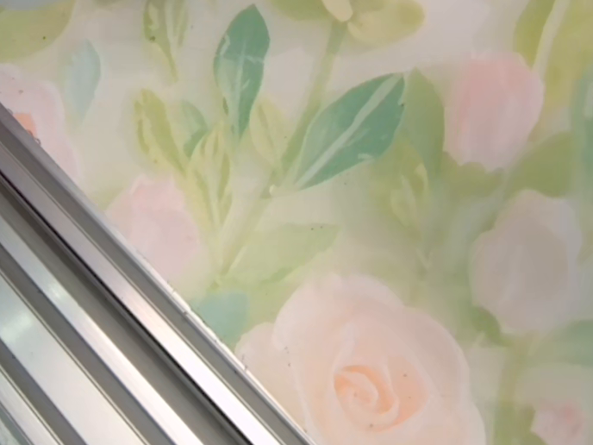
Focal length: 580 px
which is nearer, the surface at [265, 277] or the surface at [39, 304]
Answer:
the surface at [265, 277]
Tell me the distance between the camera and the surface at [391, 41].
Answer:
20.6 cm
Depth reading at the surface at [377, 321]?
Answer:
21.2 cm
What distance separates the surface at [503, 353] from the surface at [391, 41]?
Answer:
10.8 cm
